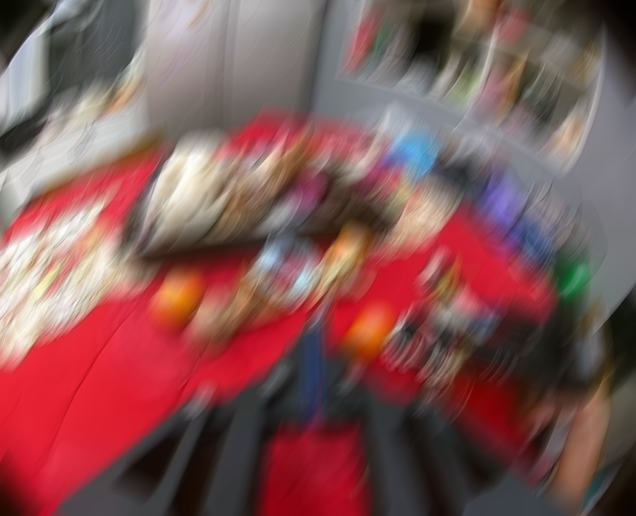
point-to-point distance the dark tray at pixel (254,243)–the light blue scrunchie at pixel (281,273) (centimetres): 4
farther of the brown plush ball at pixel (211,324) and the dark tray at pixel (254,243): dark tray
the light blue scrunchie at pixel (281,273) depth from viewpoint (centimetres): 24
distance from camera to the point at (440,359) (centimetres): 17
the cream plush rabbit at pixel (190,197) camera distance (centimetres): 21
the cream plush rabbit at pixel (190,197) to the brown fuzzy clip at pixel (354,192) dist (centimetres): 17
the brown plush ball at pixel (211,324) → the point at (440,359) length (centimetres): 18
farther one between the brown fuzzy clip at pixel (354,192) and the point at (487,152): point at (487,152)
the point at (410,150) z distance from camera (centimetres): 47
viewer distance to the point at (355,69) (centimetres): 86
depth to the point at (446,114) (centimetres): 61
